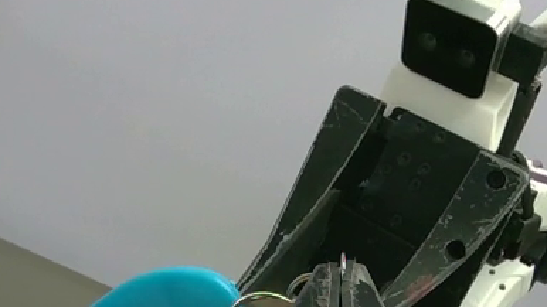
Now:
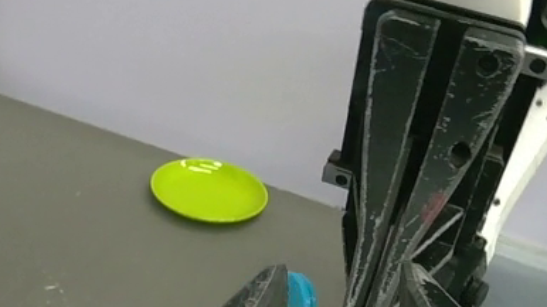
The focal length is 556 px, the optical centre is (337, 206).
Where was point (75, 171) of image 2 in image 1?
[12, 300]
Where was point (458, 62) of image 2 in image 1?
moved
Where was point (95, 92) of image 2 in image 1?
[47, 223]
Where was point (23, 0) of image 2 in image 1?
out of view
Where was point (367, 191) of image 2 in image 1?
moved
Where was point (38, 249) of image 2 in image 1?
out of view
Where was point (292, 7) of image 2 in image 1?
[260, 165]
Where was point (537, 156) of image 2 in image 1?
out of view
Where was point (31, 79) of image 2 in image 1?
out of view
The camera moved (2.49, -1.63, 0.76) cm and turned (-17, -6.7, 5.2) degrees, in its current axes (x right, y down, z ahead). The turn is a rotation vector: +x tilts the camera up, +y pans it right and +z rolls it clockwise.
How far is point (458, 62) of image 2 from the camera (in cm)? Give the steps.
In image 1: it moved, so can't triangulate
Estimated depth: about 19.3 cm
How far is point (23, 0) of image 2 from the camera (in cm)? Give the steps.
In image 1: out of view, so can't triangulate
Estimated depth: about 82.5 cm
